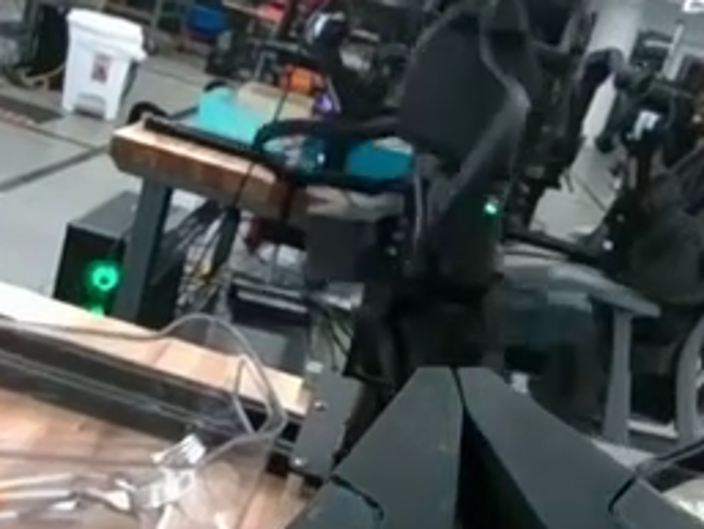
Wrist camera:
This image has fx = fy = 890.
additional distance point 461,42 beyond point 343,494 (mm):
372
viewer distance to point 42,489 (mm):
570
point 105,116 depth (mm):
5297
depth offset point 127,354 relative to point 72,437 (mm):
116
range to point 143,461 (mm):
643
Euclidean point 72,437–point 461,42 (mm):
417
